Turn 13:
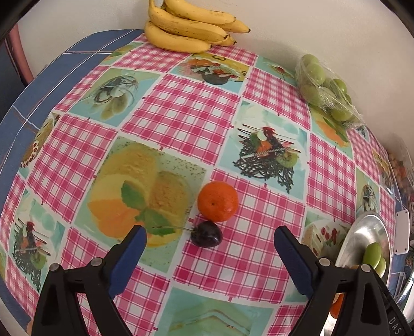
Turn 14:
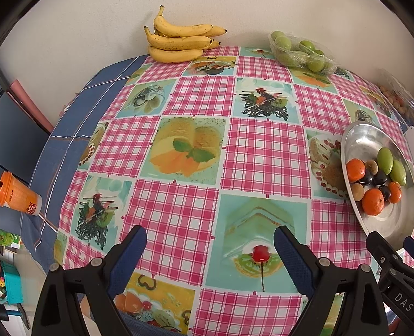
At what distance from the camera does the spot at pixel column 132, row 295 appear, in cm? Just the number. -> 15.4
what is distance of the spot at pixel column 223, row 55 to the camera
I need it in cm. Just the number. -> 38.4
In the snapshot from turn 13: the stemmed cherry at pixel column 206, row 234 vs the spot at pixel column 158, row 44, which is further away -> spot at pixel column 158, row 44
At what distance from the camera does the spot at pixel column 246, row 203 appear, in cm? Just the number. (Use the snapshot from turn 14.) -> 19.8
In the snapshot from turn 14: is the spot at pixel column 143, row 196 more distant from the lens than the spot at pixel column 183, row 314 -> Yes.
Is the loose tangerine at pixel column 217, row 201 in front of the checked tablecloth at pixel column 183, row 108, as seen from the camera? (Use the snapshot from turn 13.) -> Yes.
